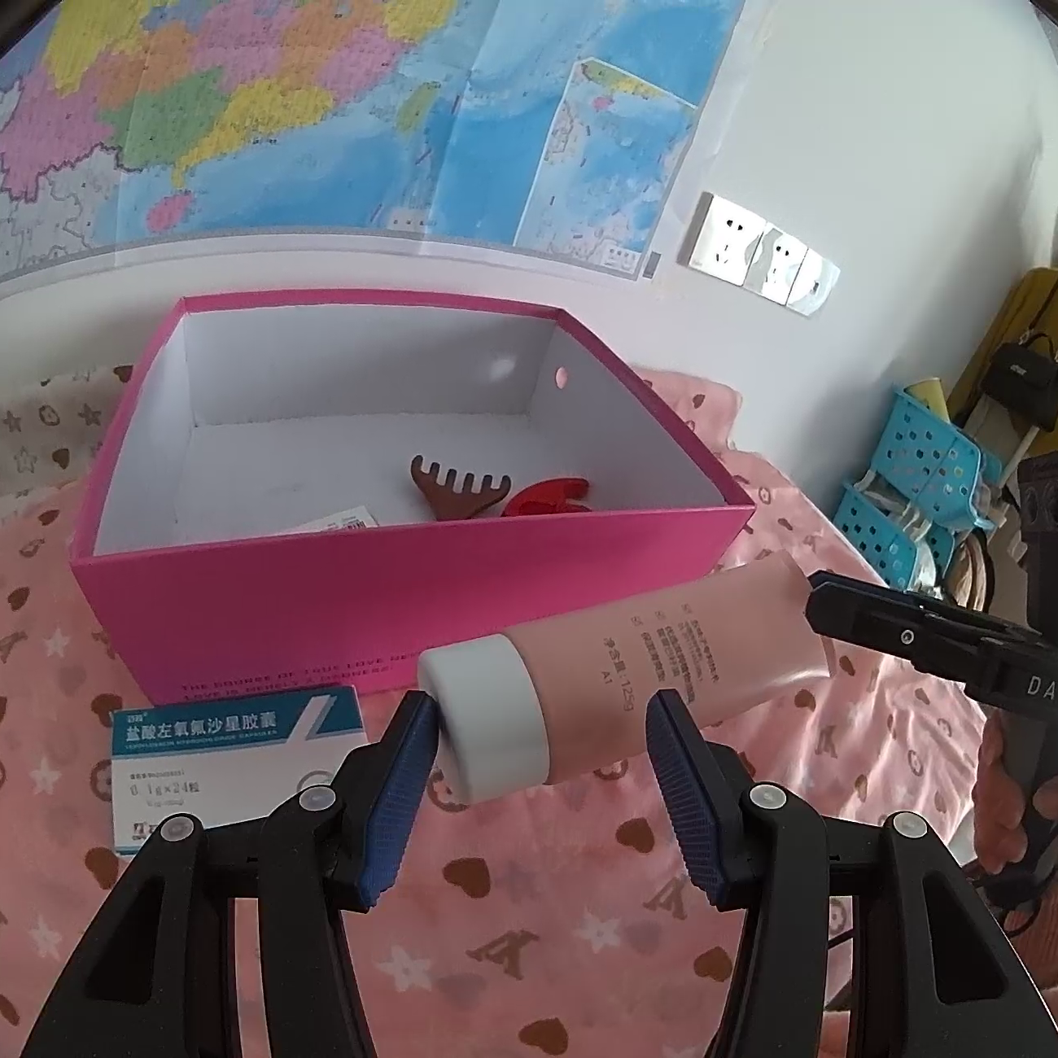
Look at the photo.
farther of the red clip and the white cap:
The red clip.
the pink box at x=297, y=602 distance from the white cap at x=488, y=719:
8.8 cm.
the white cap physical width:
2.4 cm.
the red clip at x=550, y=496 ↔ the brown comb at x=456, y=504 distance:
6.5 cm.
